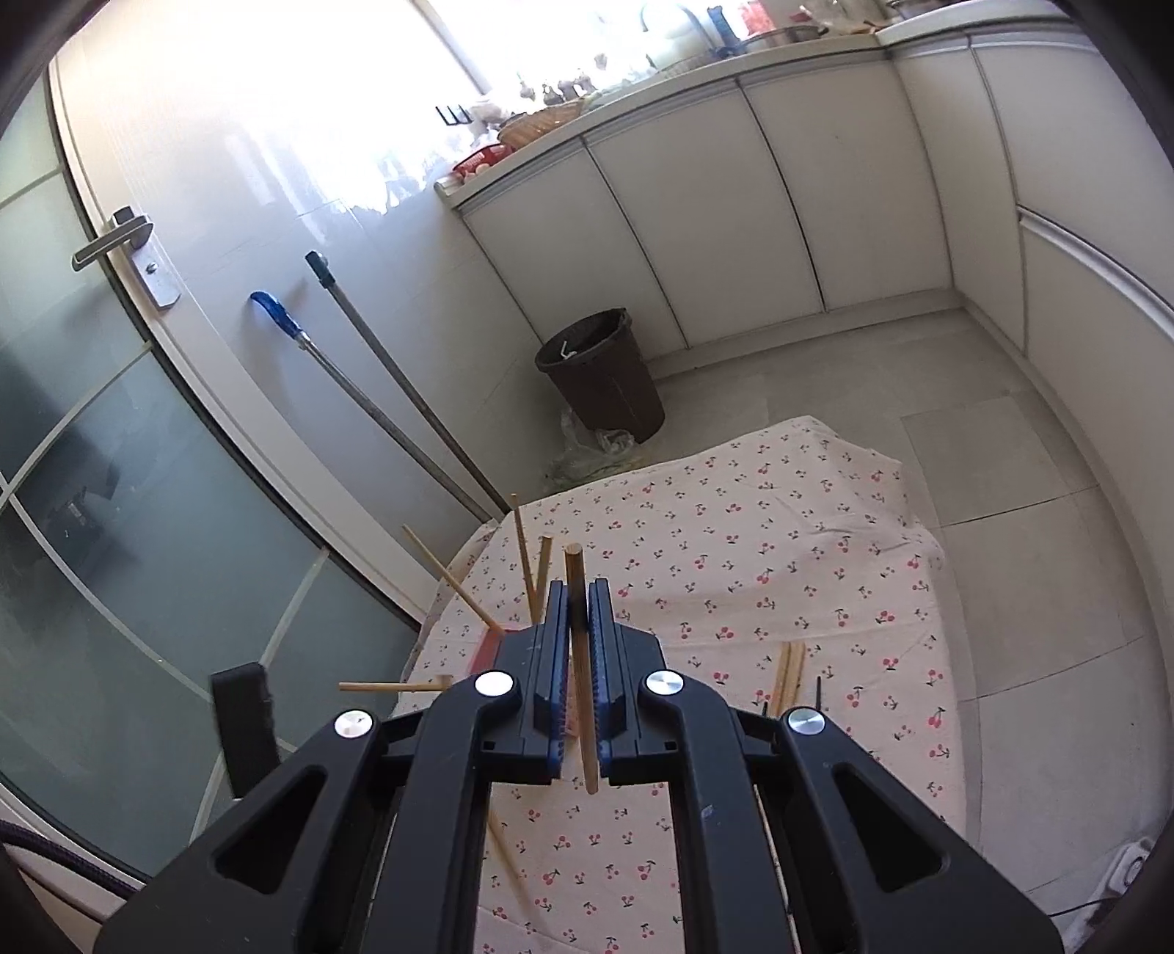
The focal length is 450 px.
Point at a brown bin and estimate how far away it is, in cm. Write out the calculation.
Location: (605, 382)
Opposite edges: (564, 397), (646, 367)
Size in pixels = √((646 − 564)² + (397 − 367)²) = 87 px
Physical size ≈ 21.2 cm
Depth = focal length × physical size / size in pixels = 450 × 21.2 / 87 = 109.7 cm
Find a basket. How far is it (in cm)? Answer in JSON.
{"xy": [527, 127], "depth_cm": 91.9}
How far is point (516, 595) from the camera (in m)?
0.57
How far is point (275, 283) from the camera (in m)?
0.59
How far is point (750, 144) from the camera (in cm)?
75.5
